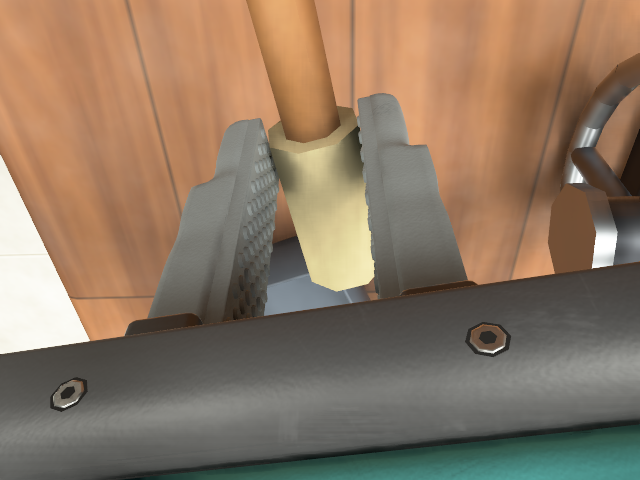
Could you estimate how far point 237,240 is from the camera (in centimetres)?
10.6

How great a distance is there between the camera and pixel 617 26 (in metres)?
0.32

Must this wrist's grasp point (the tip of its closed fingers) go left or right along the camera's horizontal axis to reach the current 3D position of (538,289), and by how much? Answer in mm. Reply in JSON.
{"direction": "right", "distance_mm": 27}

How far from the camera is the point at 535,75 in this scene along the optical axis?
0.34 m

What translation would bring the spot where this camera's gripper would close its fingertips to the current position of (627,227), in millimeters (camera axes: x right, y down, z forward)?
(154, 22, 119)

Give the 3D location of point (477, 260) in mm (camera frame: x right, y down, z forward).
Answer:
(127, 17, 436)

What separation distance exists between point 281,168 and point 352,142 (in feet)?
0.07

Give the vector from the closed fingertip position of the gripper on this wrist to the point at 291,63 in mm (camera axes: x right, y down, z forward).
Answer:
(-6, -13, -24)

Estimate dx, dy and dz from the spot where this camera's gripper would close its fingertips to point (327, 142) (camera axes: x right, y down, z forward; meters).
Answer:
(0.003, 0.003, -0.013)

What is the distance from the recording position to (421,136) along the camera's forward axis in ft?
1.19

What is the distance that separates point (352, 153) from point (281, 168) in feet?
0.06

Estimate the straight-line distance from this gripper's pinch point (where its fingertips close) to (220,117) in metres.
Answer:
0.22

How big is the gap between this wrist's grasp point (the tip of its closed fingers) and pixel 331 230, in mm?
26

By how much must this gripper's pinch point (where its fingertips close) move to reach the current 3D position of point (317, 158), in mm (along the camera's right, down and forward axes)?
(0, 7, -13)

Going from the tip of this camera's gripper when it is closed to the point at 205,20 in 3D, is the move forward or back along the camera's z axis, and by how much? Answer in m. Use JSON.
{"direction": "forward", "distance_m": 0.165}

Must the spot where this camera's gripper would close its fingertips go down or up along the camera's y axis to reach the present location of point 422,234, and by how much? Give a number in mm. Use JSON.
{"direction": "down", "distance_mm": 27}

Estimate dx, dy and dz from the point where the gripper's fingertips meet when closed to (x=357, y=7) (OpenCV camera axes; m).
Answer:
(0.023, -0.106, 0.160)

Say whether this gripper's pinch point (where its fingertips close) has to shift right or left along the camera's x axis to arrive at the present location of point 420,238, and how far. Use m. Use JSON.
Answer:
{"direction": "right", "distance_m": 0.018}

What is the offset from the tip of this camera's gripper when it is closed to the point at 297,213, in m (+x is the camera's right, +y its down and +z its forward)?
(-0.005, 0.020, 0.003)

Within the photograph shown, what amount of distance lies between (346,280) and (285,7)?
0.08 meters
